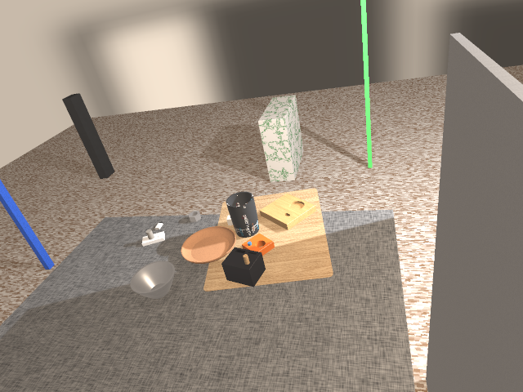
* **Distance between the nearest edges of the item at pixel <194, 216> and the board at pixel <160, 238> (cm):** 9.5
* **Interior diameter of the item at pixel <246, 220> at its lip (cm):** 7.7
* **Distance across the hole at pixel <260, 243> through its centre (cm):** 3.1
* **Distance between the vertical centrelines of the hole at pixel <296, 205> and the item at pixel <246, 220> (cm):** 17.8
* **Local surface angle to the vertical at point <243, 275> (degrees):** 0
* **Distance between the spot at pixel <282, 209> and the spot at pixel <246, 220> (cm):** 14.8
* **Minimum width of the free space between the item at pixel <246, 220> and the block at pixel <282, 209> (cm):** 3.8
